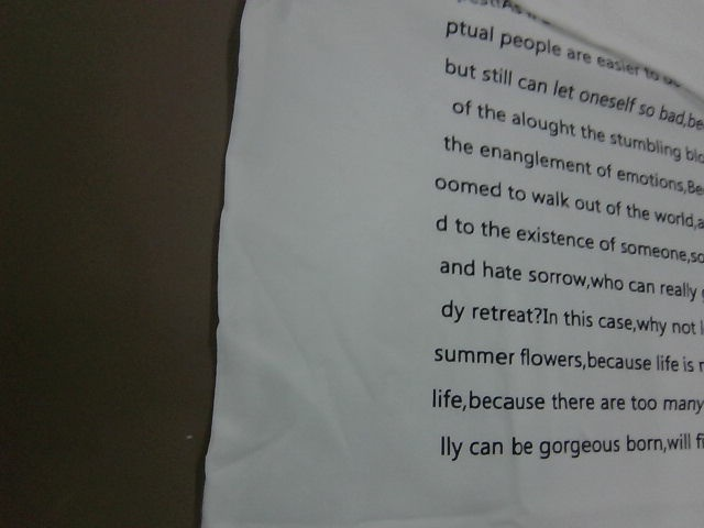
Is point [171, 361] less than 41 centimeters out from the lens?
yes
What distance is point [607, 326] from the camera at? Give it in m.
Approximately 0.285 meters.
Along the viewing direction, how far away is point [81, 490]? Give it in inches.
7.9 inches, roughly.
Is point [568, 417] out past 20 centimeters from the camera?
yes
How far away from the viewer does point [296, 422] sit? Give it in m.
Maybe 0.229 meters.
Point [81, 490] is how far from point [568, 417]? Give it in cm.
Best guess: 23.1 centimeters.
